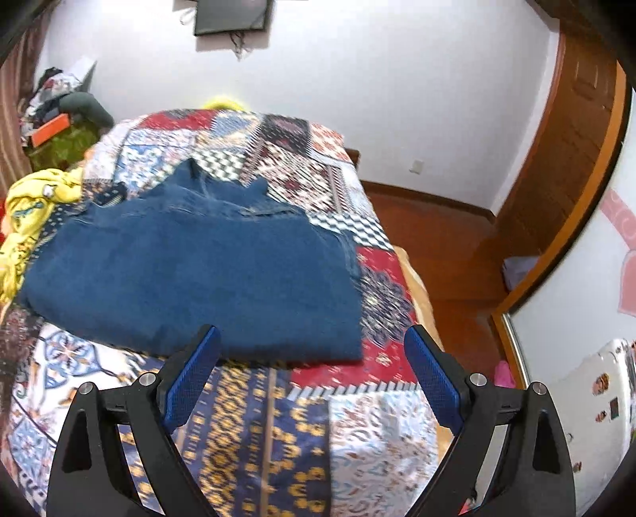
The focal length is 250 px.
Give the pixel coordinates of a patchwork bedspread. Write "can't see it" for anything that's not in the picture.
(278, 430)

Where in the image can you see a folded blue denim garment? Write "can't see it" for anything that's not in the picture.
(191, 278)

